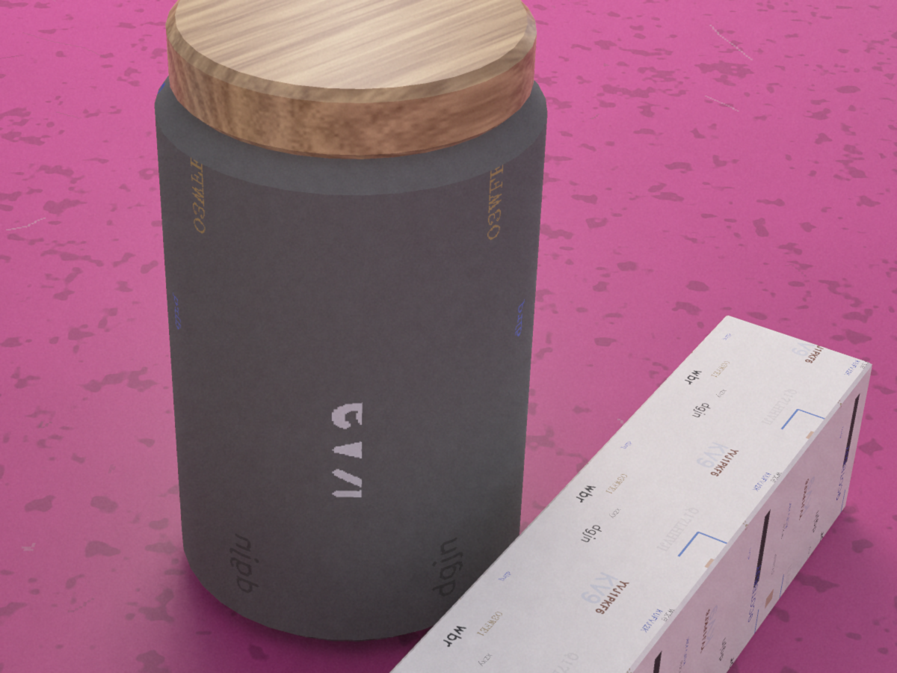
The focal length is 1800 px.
| the jar at column 350, row 300-the spot at column 836, row 238 closer to camera | The jar at column 350, row 300 |
| true distance the jar at column 350, row 300 to the spot at column 576, row 614 | 8 cm |
| the spot at column 615, row 652–the spot at column 726, row 474 distance | 7 cm |
| farther item, the spot at column 295, row 61 vs the spot at column 550, row 161 | The spot at column 550, row 161 |
| camera-to-spot at column 430, row 360 distance | 37 cm |
| distance from the spot at column 836, row 238 to the spot at column 295, row 61 | 28 cm |
